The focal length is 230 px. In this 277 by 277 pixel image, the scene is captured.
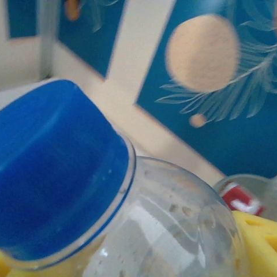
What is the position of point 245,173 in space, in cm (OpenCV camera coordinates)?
(27.1, 8.8, 55.6)

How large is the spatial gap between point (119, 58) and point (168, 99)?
0.631 feet

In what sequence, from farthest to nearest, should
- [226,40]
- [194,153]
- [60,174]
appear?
[194,153] → [226,40] → [60,174]

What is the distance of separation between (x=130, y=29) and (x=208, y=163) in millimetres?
411

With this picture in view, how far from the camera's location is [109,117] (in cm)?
78.9

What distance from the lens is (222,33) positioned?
0.457 meters

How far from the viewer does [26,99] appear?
0.071 metres

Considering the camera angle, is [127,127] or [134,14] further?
[127,127]

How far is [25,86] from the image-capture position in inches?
30.75

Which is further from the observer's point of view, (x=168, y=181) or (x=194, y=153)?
(x=194, y=153)

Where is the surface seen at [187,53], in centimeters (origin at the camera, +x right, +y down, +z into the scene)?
(11.6, -19.7, 52.2)

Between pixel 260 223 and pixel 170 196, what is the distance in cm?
3.5

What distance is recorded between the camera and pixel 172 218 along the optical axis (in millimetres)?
60

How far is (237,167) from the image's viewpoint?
0.562m

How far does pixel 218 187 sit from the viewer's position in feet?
1.169

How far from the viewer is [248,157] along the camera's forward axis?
533 millimetres

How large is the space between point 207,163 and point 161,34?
35.4 centimetres
